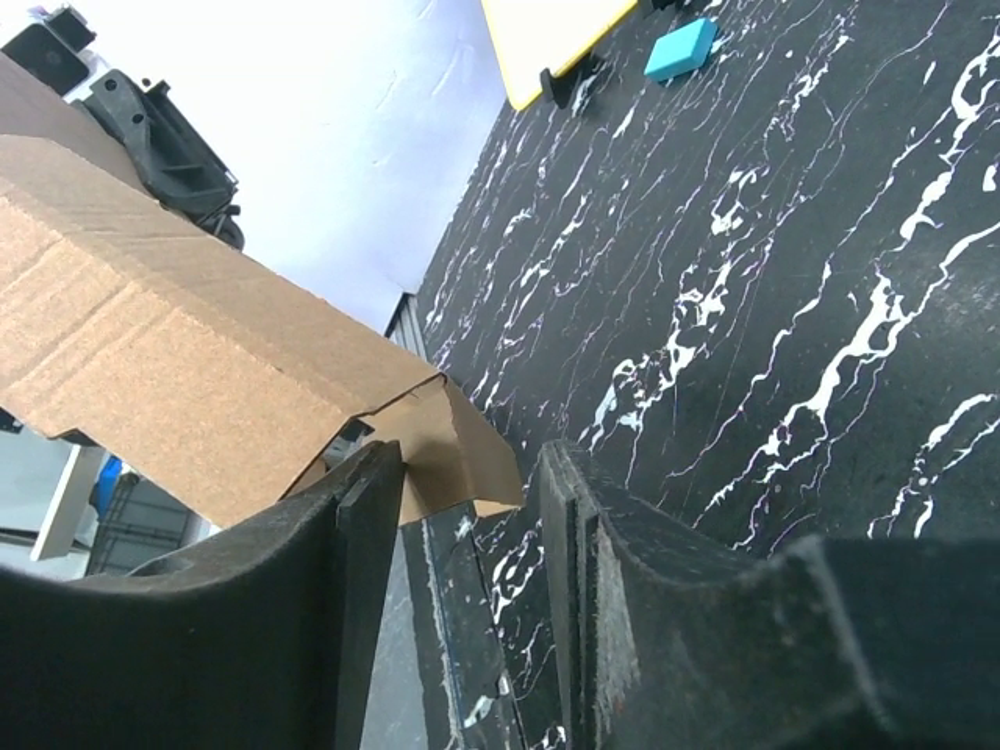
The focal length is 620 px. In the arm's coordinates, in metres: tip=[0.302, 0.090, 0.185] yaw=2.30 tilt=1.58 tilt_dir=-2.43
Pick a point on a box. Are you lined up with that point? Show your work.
Box: at (153, 342)
Going straight down, the gripper lands at: (890, 583)
Gap right in the image ≈ -0.015 m
Gap up in the image ≈ 0.013 m
Image right, in the arm's axes = (cos(yaw), sin(yaw)) = (cos(2.30), sin(2.30)) = (-0.666, 0.746)
Image up, in the arm's axes = (-sin(yaw), cos(yaw)) = (-0.746, -0.666)
Move = gap right × image right + gap up × image up = -0.015 × (-0.666, 0.746) + 0.013 × (-0.746, -0.666) = (0.000, -0.020) m
Target = tip + move = (0.302, 0.090) + (0.000, -0.020) = (0.302, 0.070) m
Distance to move = √(0.000² + (-0.020)²) = 0.02000 m
Lined up (within 0.02 m)? 0.02000 ≥ 0.02, so no
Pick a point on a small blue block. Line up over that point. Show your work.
Small blue block: at (682, 50)
Going straight down, the gripper lands at: (890, 583)
Gap right in the image ≈ 0.029 m, after correcting for the viewing angle (in raw pixels, the point is left of the landing spot)
Gap up in the image ≈ 0.373 m
Image right, in the arm's axes = (cos(yaw), sin(yaw)) = (cos(2.30), sin(2.30)) = (-0.666, 0.746)
Image up, in the arm's axes = (-sin(yaw), cos(yaw)) = (-0.746, -0.666)
Move = gap right × image right + gap up × image up = 0.029 × (-0.666, 0.746) + 0.373 × (-0.746, -0.666) = (-0.298, -0.227) m
Target = tip + move = (0.302, 0.090) + (-0.298, -0.227) = (0.004, -0.137) m
Distance to move = √((-0.298)² + (-0.227)²) = 0.375 m
Lined up before the move (within 0.02 m)? 0.375 ≥ 0.02, so no
